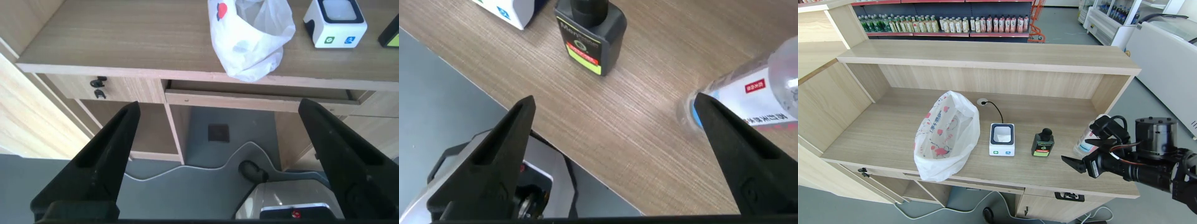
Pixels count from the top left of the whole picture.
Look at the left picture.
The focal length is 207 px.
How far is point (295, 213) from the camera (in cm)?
77.9
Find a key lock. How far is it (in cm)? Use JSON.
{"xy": [97, 84], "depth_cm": 49.6}
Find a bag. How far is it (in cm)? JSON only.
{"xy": [249, 31], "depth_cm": 34.3}
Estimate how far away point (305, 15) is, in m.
0.56
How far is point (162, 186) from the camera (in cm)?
101.3
